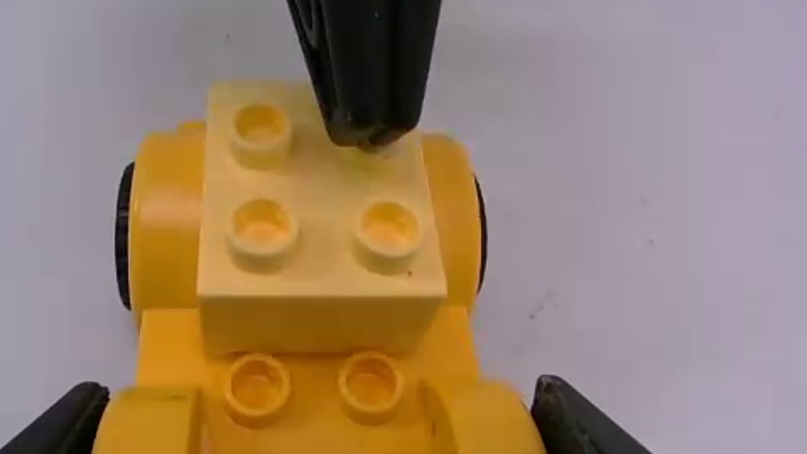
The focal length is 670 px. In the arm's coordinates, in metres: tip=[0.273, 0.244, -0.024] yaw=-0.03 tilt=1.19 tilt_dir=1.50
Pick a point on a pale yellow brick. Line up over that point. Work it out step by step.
Pale yellow brick: at (321, 319)
Going straight down, the gripper lands at: (319, 419)
Gap right in the image ≈ 0.000 m
Gap up in the image ≈ 0.008 m
Image right, in the arm's axes = (cos(yaw), sin(yaw)) = (cos(-0.03), sin(-0.03)) = (1.000, -0.030)
Image up, in the arm's axes = (-sin(yaw), cos(yaw)) = (0.030, 1.000)
Move = gap right × image right + gap up × image up = 0.000 × (1.000, -0.030) + 0.008 × (0.030, 1.000) = (0.000, 0.008) m
New position = tip + move = (0.273, 0.244) + (0.000, 0.008) = (0.273, 0.252) m
Length of the move = √(0.000² + 0.008²) = 0.008 m
Already lined up (within 0.02 m)? 0.008 < 0.02, so yes
